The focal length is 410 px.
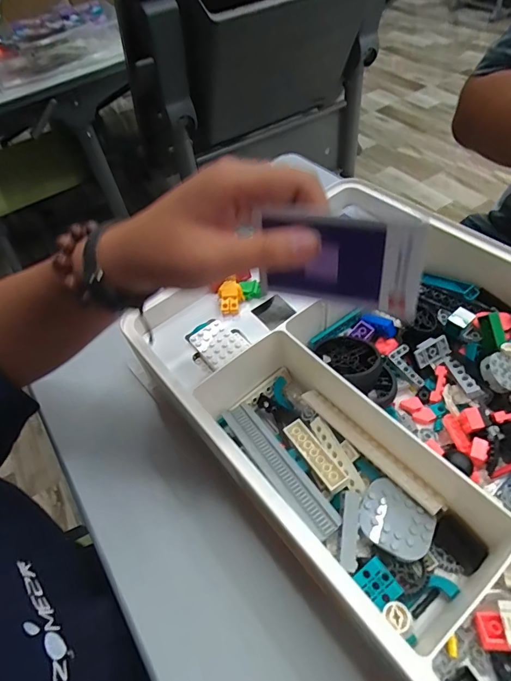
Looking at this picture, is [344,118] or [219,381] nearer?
[219,381]

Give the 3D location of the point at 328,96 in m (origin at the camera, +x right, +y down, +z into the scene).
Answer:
(0.225, -0.750, 1.252)

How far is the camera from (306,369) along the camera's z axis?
0.38 m

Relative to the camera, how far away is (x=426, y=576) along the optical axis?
261 mm

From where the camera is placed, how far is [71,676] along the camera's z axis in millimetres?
207

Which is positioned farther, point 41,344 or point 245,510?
point 245,510

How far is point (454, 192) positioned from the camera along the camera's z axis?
5.825 feet

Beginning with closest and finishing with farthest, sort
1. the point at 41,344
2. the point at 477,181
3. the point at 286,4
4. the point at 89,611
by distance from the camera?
the point at 89,611 → the point at 41,344 → the point at 286,4 → the point at 477,181

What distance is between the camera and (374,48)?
1163 millimetres

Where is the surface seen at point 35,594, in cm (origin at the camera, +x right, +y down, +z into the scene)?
(-12.1, 14.0, 22.4)

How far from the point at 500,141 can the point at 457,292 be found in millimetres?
277

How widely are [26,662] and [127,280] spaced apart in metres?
0.19

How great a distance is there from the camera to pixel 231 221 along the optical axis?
20.7cm

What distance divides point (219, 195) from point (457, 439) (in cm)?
26.6

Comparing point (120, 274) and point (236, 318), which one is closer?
point (120, 274)

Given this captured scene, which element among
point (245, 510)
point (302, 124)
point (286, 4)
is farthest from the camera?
point (302, 124)

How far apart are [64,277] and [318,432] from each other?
21.3cm

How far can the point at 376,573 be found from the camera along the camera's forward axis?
25.5 cm

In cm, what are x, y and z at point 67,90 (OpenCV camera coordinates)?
(-49.6, -65.9, 107.4)

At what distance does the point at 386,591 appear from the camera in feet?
0.82

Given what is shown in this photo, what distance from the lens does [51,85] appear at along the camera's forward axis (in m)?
1.10

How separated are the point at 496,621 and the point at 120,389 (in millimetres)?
346

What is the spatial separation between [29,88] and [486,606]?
4.682 feet
